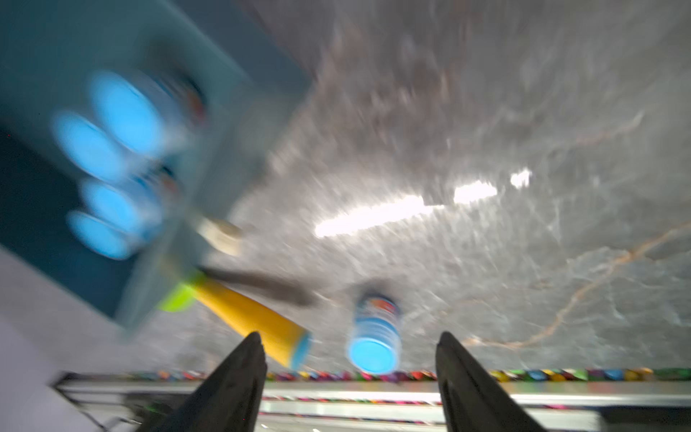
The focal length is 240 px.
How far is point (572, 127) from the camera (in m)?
0.108
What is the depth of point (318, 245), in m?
0.169
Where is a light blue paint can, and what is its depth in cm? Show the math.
Position in the image: (375, 341)
Edges: (354, 329), (400, 339)
Span in pixels = √((400 - 354)² + (339 - 329)²) = 47 px
Physical span ≈ 3.1 cm
Depth = focal length × physical span / span in pixels = 240 × 3.1 / 47 = 15.8 cm
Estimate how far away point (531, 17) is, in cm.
9.6
